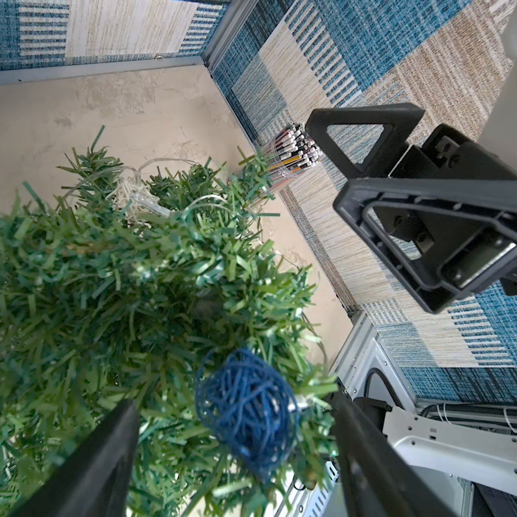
Prompt: How far would the fingers have to move in a straight line to touch the dark blue ball at 247,420 (cm)? Use a full sentence.
Response: Measured at the fingertips, my distance to the dark blue ball at 247,420 is 0.6 cm.

